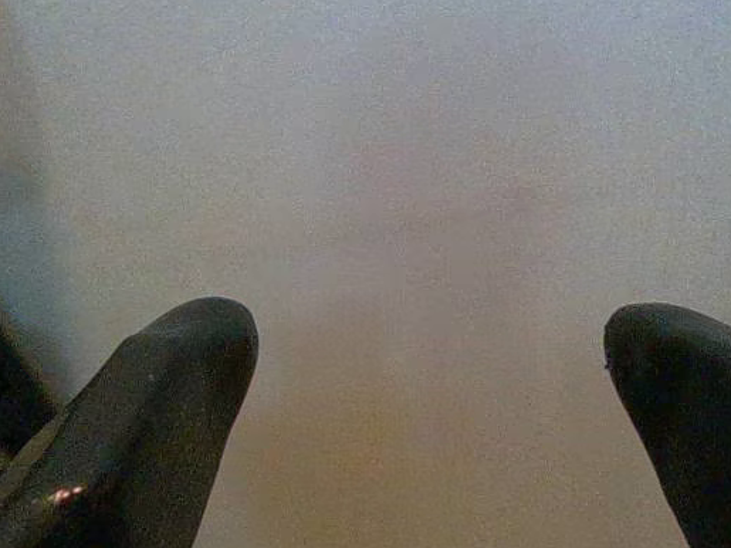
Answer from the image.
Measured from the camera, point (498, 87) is 30.4 cm away.
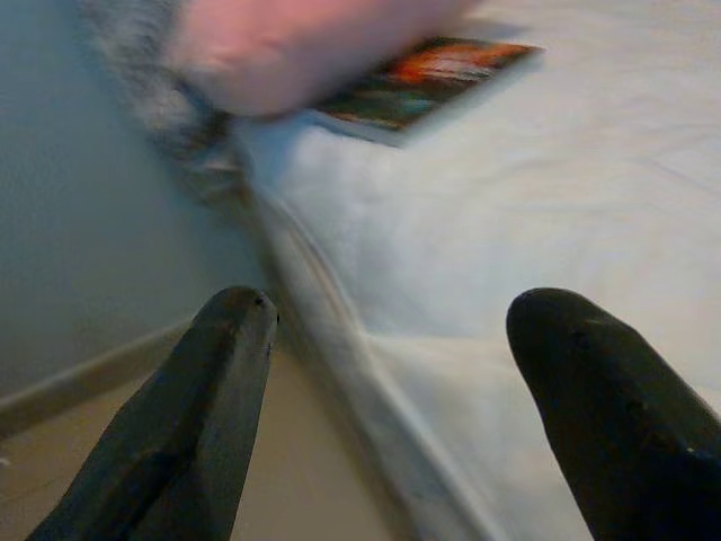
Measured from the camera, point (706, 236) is 25.6 cm away.
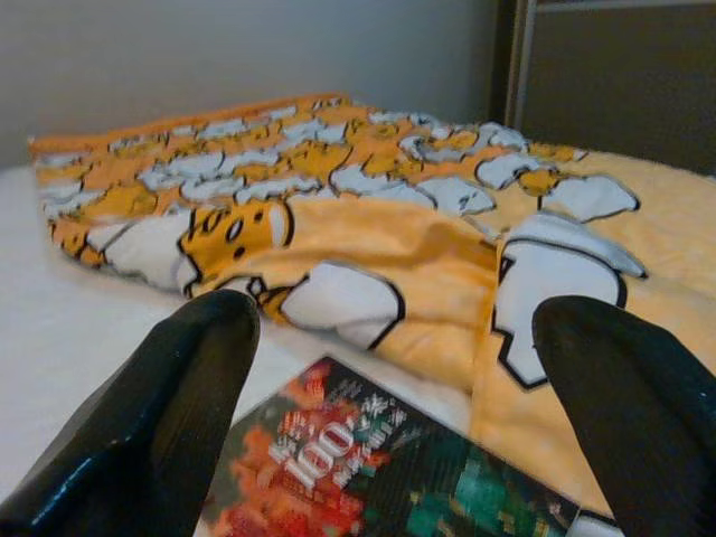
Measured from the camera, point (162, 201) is 69.1 cm away.
